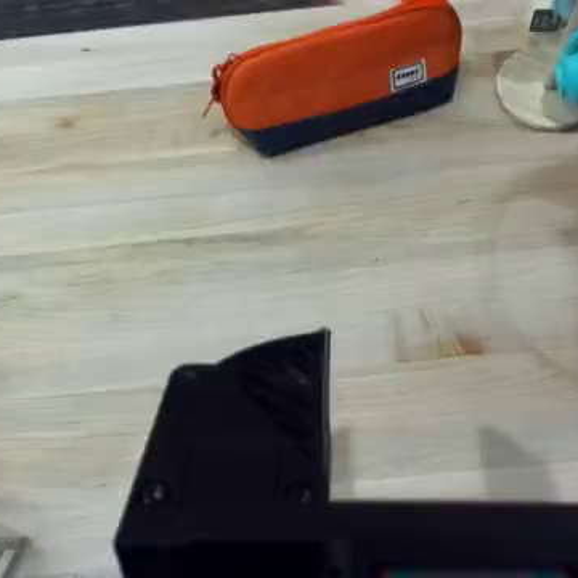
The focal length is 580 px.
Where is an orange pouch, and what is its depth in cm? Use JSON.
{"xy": [357, 74], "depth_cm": 52.9}
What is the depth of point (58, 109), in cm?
61.4
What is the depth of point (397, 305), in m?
0.512
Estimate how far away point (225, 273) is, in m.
0.532
